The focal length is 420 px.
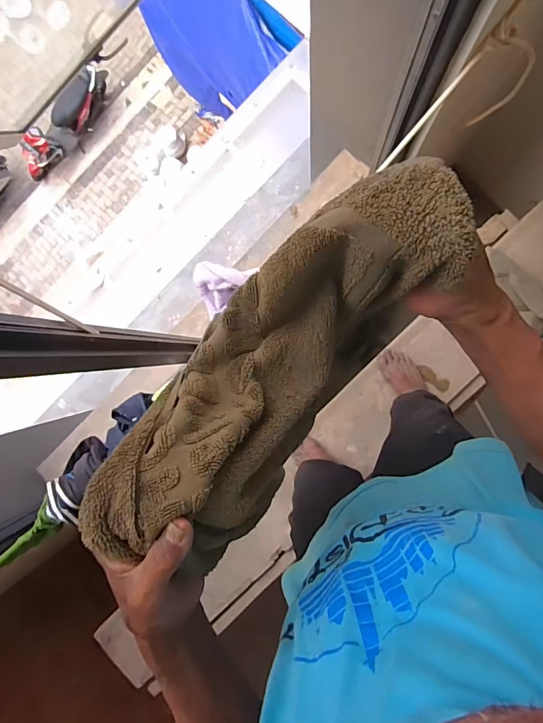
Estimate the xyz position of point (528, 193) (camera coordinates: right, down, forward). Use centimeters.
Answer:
(105.1, -68.8, 170.6)

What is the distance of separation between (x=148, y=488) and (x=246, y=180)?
8.177 feet

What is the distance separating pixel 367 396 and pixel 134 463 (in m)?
1.027

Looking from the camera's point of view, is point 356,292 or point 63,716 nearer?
point 356,292

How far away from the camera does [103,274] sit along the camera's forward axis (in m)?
2.607

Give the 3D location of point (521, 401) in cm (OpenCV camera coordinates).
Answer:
(22.1, 3.6, 36.9)

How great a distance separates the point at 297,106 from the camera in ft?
7.621

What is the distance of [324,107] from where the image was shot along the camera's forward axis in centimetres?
130.2

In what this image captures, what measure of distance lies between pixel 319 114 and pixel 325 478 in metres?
1.157

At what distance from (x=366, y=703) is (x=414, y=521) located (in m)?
0.156

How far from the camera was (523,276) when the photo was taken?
1.147 metres

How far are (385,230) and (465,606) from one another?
23.1 cm

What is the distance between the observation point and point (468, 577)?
0.834ft

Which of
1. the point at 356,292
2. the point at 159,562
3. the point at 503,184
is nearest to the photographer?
the point at 159,562

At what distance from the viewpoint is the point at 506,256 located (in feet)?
3.815

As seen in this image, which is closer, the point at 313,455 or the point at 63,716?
the point at 313,455

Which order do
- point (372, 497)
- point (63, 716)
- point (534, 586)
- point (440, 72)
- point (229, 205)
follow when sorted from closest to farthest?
point (534, 586) < point (372, 497) < point (440, 72) < point (63, 716) < point (229, 205)

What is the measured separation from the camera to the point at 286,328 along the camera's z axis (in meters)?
0.380

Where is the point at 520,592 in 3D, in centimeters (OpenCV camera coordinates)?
(13.0, 12.0, 21.7)

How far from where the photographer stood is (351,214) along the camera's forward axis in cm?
28.3

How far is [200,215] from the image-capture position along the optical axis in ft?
8.275

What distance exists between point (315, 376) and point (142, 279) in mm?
2379

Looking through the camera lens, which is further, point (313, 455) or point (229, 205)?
point (229, 205)
